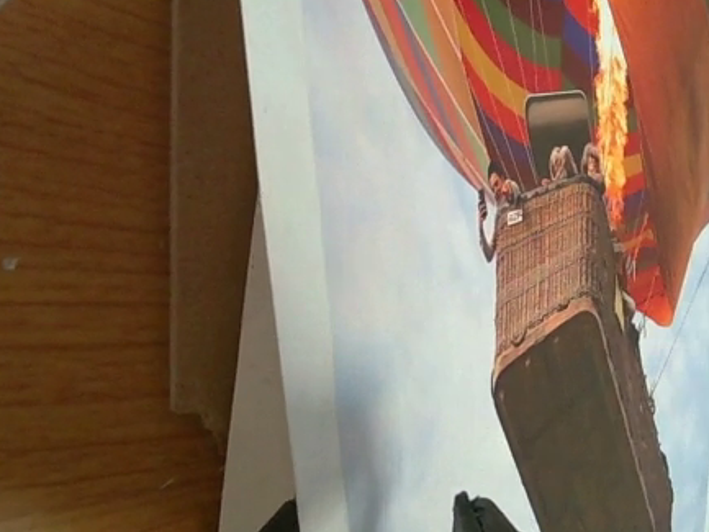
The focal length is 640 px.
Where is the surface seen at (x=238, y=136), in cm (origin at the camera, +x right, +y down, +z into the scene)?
(-2.4, -2.7, 13.7)

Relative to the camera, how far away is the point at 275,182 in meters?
0.123

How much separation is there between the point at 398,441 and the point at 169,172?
0.252 feet

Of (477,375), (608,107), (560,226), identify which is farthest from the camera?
(608,107)

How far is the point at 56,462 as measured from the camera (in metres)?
0.114

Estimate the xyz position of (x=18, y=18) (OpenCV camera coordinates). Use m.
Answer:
(-0.056, -0.041, 0.111)

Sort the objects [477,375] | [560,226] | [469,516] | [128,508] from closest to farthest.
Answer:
[469,516] → [128,508] → [477,375] → [560,226]

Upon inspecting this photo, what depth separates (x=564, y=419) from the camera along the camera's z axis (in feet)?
0.676

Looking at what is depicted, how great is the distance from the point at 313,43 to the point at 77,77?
0.045 meters

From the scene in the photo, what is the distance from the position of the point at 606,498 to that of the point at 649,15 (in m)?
0.183

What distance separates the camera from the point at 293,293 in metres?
0.125

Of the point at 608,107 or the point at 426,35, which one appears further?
the point at 608,107

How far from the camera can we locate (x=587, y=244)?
21.4 centimetres

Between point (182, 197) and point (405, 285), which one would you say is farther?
point (405, 285)

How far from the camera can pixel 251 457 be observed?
122 mm

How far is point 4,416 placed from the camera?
108 millimetres

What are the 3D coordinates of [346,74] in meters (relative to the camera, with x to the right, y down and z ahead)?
(-0.002, -0.040, 0.138)

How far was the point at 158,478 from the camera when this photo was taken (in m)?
0.126

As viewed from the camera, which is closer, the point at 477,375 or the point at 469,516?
the point at 469,516

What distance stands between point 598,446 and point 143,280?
0.173 meters

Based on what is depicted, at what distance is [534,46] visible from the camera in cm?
19.2

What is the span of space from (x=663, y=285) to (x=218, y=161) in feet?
0.653

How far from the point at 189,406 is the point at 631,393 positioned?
18.0 cm
